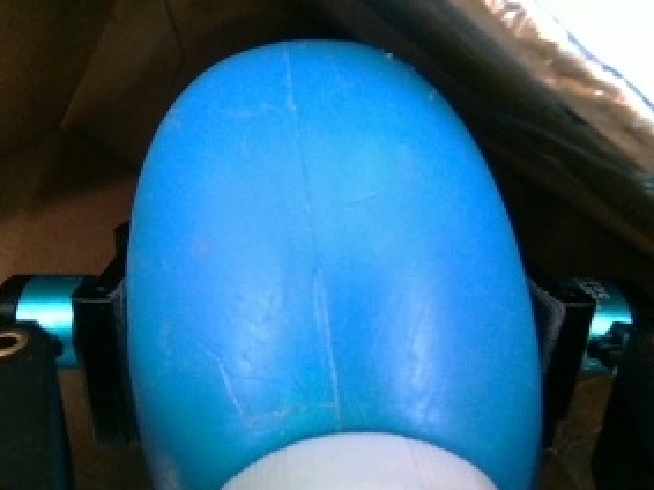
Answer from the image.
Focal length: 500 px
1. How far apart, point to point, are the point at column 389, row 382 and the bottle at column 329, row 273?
1.6 cm
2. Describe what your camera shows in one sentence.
A rounded, scuffed blue plastic object with a white part at its near end sits between the two black gripper jaws, with brown cardboard-like surfaces around it.
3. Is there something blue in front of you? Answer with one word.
Yes
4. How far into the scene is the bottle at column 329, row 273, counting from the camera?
6.7 cm
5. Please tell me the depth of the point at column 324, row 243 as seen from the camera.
6.8 cm
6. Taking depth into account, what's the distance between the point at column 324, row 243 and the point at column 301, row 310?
1.0 cm
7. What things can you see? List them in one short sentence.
I can see a blue plastic object with a white end, two gripper jaws with teal parts, brown cardboard-like surfaces and something shiny at the upper right.
